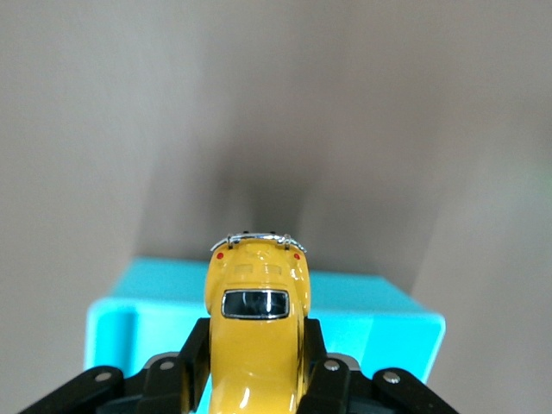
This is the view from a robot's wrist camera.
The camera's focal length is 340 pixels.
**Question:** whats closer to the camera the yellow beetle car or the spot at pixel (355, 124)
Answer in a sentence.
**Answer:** Of the yellow beetle car and the spot at pixel (355, 124), the lower depth value goes to the yellow beetle car.

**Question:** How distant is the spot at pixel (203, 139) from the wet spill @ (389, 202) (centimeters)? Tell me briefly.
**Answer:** I don't see any wet spill in this image.

